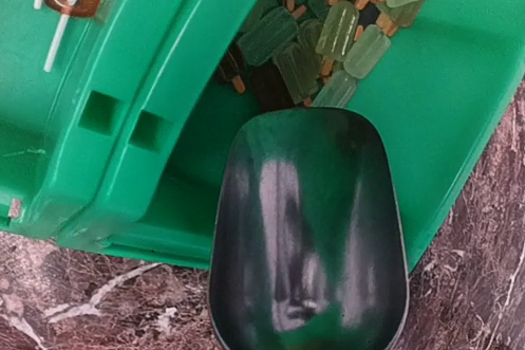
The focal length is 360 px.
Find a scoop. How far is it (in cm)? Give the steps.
Location: (308, 291)
Edge pixels: (210, 273), (407, 273)
Size in the image = 407 - 210 = 197 px
Physical size ≈ 5.7 cm
Distance = focal length · physical size / size in the image = 360 · 5.7 / 197 = 10.4 cm
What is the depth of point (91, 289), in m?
0.160
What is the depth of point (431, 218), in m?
0.136
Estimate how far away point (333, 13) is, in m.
0.141
